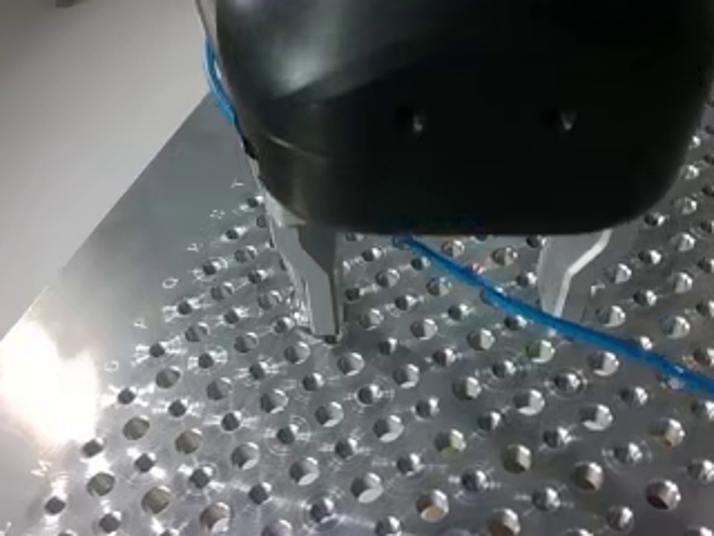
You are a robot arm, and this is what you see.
I'd like the distance from the camera to pixel (703,257). [cm] A rough figure will do. -> 24
Check whether the distance from the camera to pixel (63,94) exceeds 93 cm. (Y/N) -> N
Judge whether pixel (331,425) lies more than 10 cm away from the camera. (Y/N) -> Y
